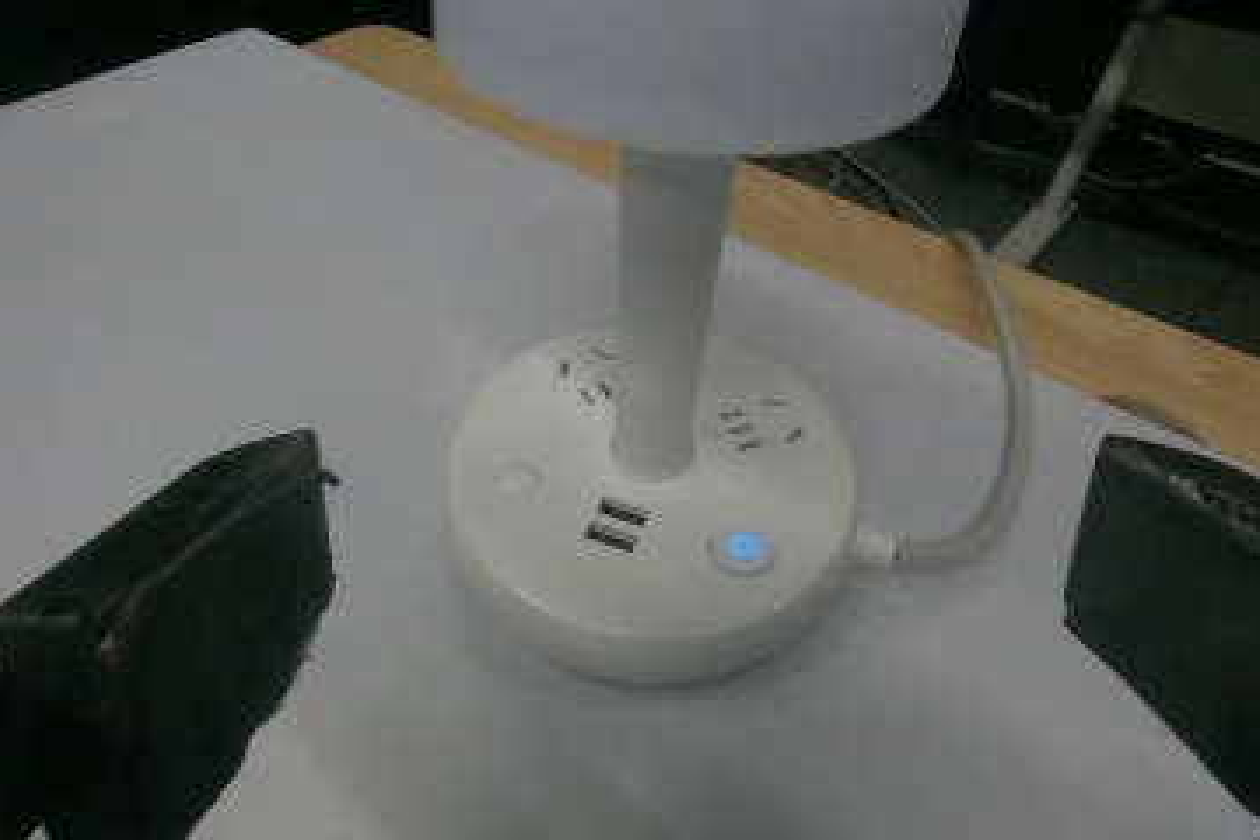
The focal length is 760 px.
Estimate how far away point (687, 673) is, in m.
0.19
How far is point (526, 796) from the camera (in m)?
0.18
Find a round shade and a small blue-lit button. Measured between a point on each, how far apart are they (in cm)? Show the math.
Round shade: at (687, 78), depth ≈ 10.3 cm
Small blue-lit button: at (740, 547), depth ≈ 19.4 cm
Offset in the image plane ≈ 8.2 cm
Depth offset = 19.4 - 10.3 = 9.1 cm
Distance = √(offset in the image plane² + depth offset²) = √(8.2² + 9.1²) = 12.2 cm
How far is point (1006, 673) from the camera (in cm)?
20.7
